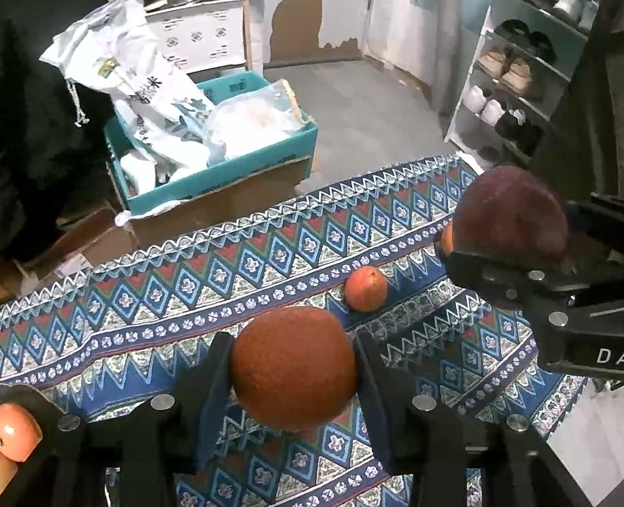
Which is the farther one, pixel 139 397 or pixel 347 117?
pixel 347 117

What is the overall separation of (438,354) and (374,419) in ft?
0.907

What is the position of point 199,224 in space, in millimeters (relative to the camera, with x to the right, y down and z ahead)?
(-190, -51, 531)

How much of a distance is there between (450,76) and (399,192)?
3.814ft

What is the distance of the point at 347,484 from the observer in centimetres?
23.2

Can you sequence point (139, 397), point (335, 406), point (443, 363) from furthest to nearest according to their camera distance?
point (443, 363) → point (139, 397) → point (335, 406)

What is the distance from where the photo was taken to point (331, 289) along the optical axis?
14.05 inches

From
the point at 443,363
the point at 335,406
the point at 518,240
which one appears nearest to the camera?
the point at 335,406

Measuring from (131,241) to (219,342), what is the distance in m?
0.646

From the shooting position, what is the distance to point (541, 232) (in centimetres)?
12.0

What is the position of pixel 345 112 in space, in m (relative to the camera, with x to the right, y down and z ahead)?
(0.144, -0.580, 1.253)

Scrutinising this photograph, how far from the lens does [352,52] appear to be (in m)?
1.616

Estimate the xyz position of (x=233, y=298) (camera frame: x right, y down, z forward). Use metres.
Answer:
(-0.081, 0.047, 0.330)

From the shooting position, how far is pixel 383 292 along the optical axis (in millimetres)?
324

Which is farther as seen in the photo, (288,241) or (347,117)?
(347,117)

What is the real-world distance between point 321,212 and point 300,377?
310mm

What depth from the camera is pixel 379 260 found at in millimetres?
385

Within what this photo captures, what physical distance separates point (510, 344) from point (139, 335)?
41.1cm

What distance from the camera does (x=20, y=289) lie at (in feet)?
2.058

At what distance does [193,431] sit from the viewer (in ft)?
0.214

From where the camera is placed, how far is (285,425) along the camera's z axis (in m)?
0.098

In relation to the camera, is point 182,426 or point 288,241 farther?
point 288,241

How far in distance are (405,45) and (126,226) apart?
64.71 inches
